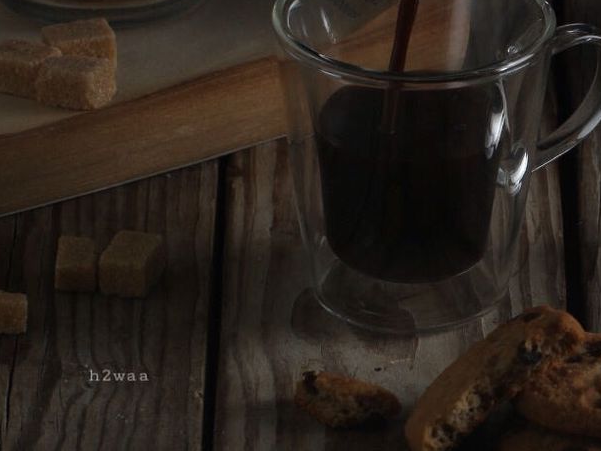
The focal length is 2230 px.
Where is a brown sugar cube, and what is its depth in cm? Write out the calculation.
Position in the image: (76, 83)
Opposite edges: (35, 85), (115, 81)
Span in the image = √((115 − 35)² + (85 − 81)²) = 80 px
Physical span ≈ 2.6 cm
Depth = focal length × physical span ÷ span in the image = 2230 × 2.6 ÷ 80 = 72.5 cm
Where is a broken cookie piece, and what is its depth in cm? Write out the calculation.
Position in the image: (487, 379)
Opposite edges: (409, 445), (565, 313)
Span in the image = √((565 − 409)² + (445 − 313)²) = 204 px
Physical span ≈ 5.8 cm
Depth = focal length × physical span ÷ span in the image = 2230 × 5.8 ÷ 204 = 63.4 cm
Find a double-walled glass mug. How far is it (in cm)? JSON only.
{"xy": [420, 134], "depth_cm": 65.3}
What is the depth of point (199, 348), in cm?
68.2
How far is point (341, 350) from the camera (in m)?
0.68
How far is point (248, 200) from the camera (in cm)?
75.3
